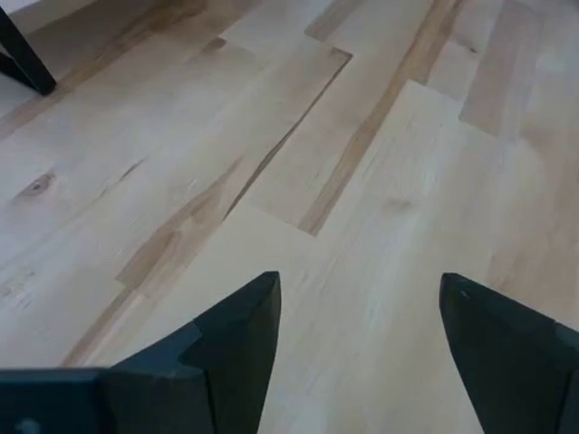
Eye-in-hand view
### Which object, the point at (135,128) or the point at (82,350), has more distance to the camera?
The point at (135,128).

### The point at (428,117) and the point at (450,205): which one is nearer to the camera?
The point at (450,205).

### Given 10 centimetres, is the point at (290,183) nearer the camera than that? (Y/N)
N.

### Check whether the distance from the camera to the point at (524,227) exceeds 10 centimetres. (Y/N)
Y.

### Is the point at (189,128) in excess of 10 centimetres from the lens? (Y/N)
Y.

